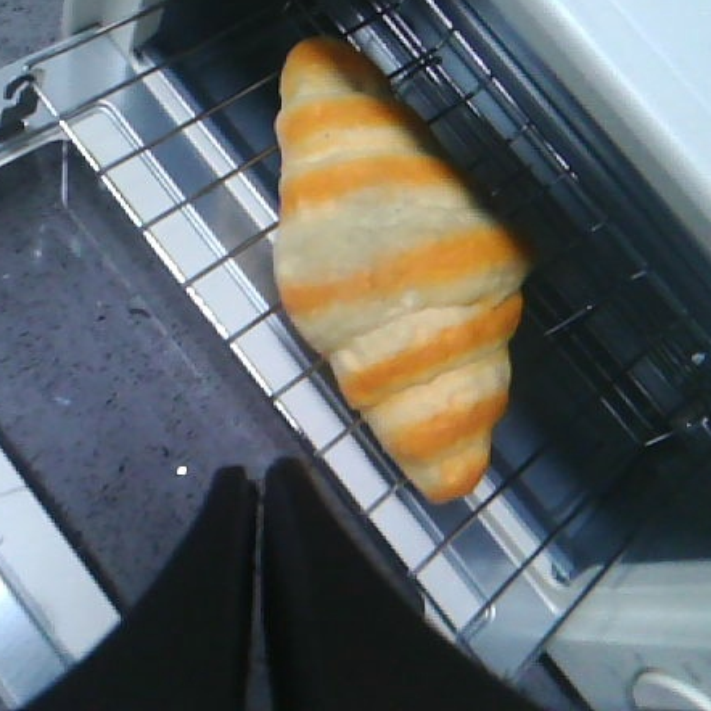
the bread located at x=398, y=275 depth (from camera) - 23.2 centimeters
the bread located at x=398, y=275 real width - 6.6 centimeters
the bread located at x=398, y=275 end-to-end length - 11.9 centimeters
